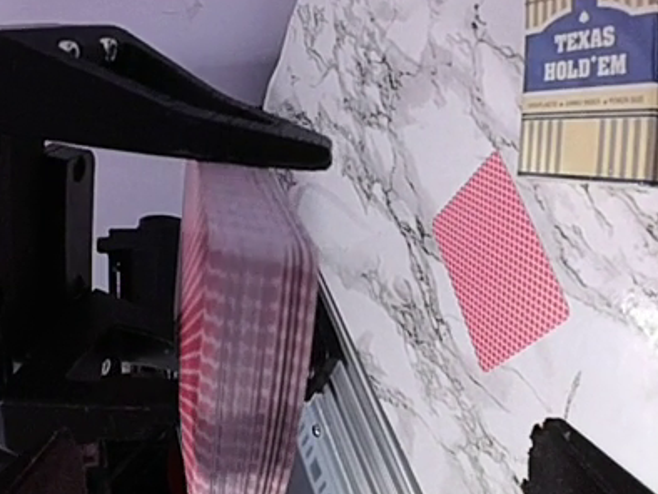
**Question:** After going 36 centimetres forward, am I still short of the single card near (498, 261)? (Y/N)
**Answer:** N

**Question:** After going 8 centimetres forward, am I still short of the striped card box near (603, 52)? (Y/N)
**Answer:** Y

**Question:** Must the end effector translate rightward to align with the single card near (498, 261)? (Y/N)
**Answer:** Y

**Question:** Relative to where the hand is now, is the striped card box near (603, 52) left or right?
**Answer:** Right, as far as I can tell.

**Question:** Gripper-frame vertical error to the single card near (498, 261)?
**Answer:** The gripper should go 5.9 centimetres down.

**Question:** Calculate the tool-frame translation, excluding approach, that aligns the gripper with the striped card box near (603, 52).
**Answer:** Move 10.6 centimetres right and 4.7 centimetres up.

